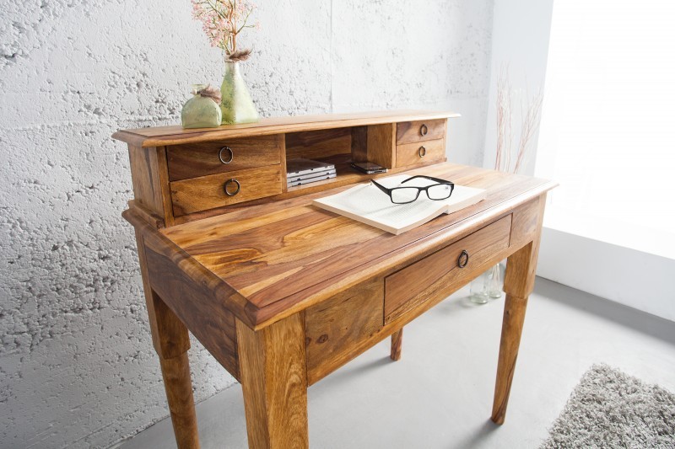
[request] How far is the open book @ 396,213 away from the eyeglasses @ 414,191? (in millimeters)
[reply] 173
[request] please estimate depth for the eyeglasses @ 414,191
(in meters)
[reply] 1.253
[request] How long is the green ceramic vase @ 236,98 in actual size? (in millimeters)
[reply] 144
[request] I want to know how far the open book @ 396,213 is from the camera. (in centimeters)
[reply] 110.0
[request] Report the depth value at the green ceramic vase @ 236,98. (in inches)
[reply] 47.8
